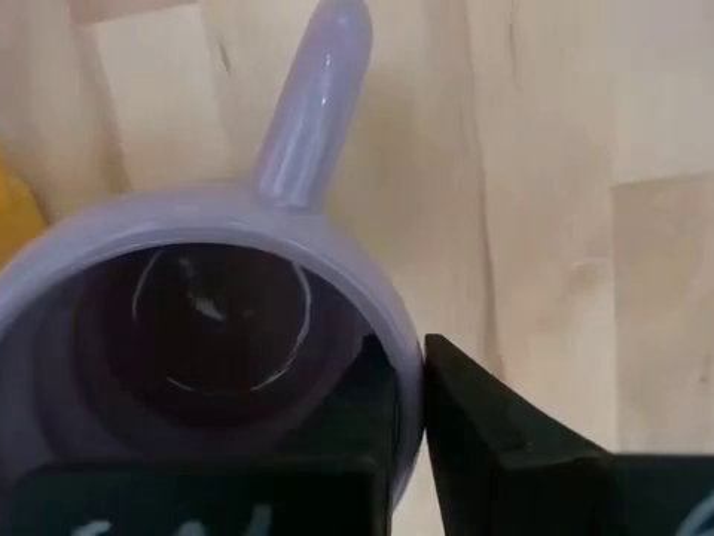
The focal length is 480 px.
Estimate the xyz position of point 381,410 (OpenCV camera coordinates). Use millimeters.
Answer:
(4, 21, 70)

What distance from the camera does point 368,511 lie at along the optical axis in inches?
1.57

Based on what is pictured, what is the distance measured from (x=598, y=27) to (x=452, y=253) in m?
0.092

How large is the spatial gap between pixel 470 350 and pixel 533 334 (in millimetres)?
25

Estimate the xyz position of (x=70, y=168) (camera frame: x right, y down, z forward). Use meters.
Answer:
(-0.113, -0.039, 0.190)

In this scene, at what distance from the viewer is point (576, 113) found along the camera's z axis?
0.169 metres

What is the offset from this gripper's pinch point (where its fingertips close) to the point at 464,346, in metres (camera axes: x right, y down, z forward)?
(0.031, 0.013, 0.085)

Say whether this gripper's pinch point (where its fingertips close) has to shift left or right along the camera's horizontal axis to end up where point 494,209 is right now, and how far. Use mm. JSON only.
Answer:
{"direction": "right", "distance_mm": 39}

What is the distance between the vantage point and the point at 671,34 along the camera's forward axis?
0.527ft

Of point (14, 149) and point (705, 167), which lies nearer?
point (705, 167)

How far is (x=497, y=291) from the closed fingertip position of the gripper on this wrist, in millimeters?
90

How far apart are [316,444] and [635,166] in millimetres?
165

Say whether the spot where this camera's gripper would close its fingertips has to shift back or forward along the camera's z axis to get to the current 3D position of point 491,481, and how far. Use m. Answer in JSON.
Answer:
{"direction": "back", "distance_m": 0.047}

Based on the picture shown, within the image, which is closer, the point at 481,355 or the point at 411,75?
the point at 411,75

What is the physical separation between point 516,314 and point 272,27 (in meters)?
0.141

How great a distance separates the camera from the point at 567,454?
0.057 meters

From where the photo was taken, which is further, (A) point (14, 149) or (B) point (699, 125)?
(A) point (14, 149)

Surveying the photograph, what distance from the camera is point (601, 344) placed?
18.9cm

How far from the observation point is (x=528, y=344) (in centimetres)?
19.1

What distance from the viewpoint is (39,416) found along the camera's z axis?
11.0cm

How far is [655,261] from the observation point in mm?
179

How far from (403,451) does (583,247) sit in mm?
126

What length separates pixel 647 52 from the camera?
16.3 centimetres

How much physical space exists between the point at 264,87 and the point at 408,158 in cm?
5.9

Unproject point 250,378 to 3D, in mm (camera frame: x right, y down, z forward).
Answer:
(-32, 33, 145)
